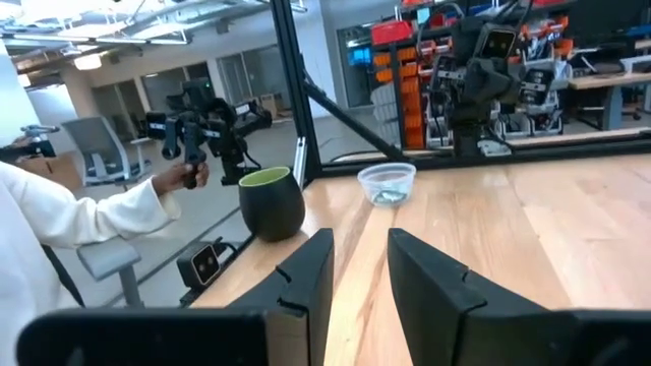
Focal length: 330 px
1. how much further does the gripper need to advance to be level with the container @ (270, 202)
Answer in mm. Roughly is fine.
355 mm
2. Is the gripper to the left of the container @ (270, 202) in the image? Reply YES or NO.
NO
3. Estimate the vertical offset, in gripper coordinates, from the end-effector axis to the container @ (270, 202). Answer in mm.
140 mm down
